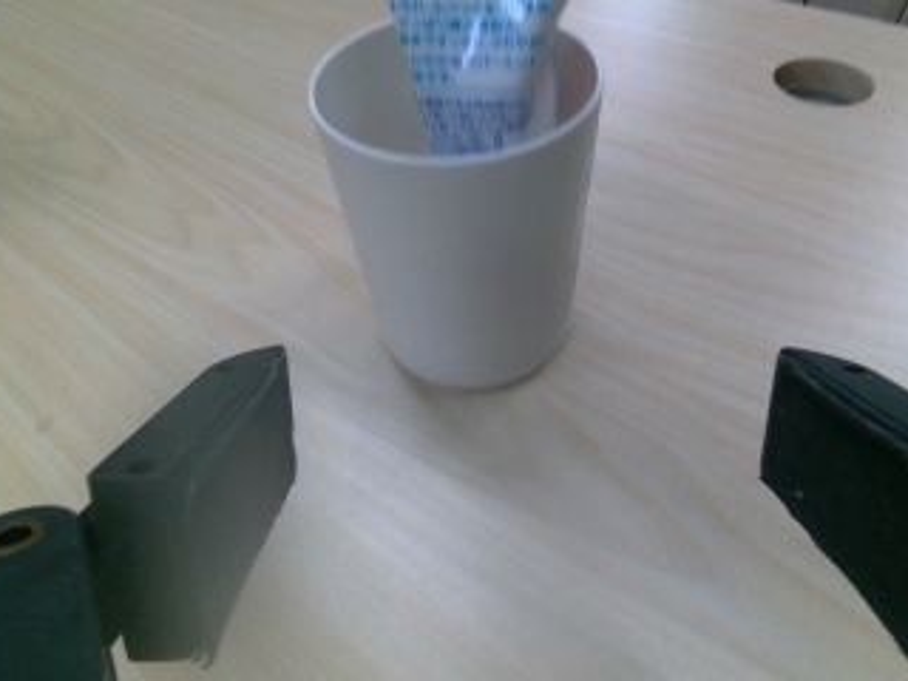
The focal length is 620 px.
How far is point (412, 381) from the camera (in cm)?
21.8
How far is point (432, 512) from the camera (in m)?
0.187
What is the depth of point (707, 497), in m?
0.185
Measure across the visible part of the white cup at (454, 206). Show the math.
True size: about 6.5 cm
Edges: (341, 201), (582, 213)
Size in pixels = sqrt((582 - 341)^2 + (213 - 201)^2) = 241 px
